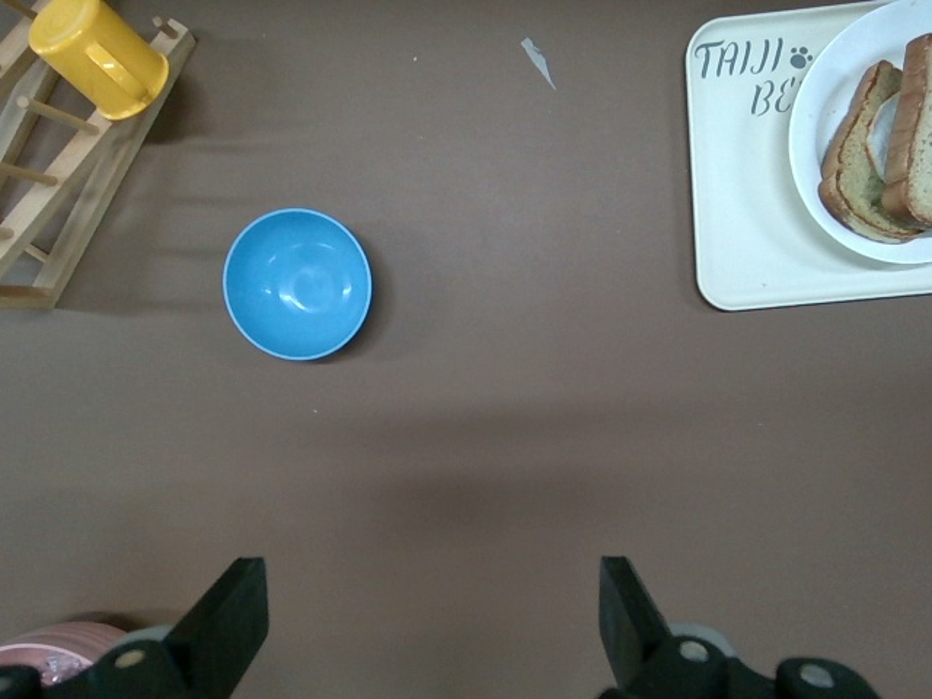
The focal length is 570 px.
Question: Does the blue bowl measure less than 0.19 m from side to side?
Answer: Yes.

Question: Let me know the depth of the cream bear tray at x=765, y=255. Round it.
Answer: 0.53 m or so.

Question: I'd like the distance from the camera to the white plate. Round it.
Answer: The camera is 0.51 m from the white plate.

